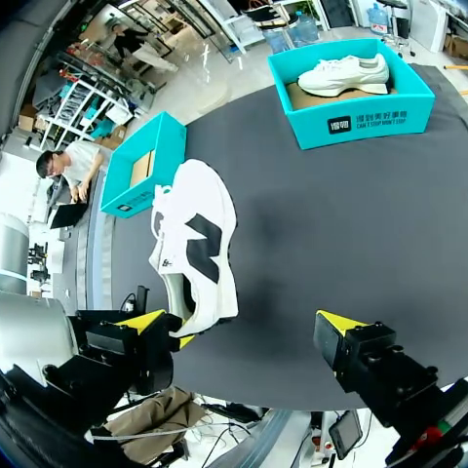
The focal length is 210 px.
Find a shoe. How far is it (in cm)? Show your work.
Location: (195, 207)
Edge pixels: (154, 249), (228, 247)
Size in pixels = √((228 − 154)² + (249 − 247)²) = 74 px
Real size ≈ 11.6 cm
Depth = focal length × real size / size in pixels = 210 × 11.6 / 74 = 32.9 cm
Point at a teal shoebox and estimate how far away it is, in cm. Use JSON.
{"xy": [161, 138], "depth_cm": 58.0}
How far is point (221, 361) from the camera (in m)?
0.483
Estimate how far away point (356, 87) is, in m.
0.407
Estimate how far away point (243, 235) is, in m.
0.518
